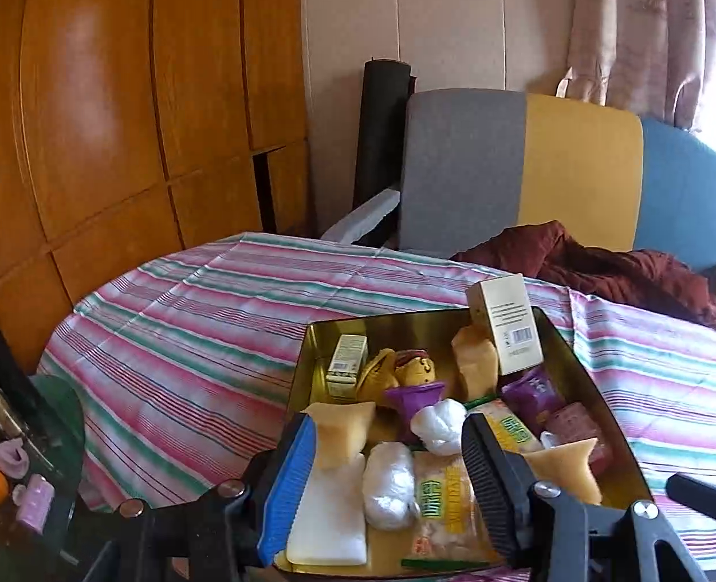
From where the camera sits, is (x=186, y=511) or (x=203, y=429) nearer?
(x=186, y=511)

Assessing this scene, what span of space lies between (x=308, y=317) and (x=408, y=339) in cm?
15.9

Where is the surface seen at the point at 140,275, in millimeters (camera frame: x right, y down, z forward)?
(-509, -47, 709)

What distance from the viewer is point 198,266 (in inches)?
27.60

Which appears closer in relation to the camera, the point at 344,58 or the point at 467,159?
the point at 467,159

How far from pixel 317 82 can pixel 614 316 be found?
1.56 m

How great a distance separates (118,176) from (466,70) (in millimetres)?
1253

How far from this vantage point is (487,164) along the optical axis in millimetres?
1025

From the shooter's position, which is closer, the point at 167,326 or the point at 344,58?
the point at 167,326

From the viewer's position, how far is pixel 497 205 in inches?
40.98

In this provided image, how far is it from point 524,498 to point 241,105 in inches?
56.60

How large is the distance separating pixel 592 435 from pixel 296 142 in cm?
157.2

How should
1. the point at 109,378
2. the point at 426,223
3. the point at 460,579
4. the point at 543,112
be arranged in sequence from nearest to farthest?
1. the point at 460,579
2. the point at 109,378
3. the point at 543,112
4. the point at 426,223

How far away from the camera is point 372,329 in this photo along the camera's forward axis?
1.341ft

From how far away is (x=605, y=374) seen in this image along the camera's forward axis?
34.0 centimetres

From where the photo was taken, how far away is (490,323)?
350mm

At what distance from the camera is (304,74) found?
1455mm

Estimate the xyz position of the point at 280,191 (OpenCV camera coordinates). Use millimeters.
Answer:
(-334, -427, 1443)

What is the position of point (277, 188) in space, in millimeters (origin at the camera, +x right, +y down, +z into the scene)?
(-344, -438, 1426)

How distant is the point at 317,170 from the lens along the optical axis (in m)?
1.63

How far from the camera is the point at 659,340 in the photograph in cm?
37.8

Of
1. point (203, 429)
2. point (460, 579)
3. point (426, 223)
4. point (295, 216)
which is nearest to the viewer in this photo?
point (460, 579)

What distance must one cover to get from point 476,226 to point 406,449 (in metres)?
0.97
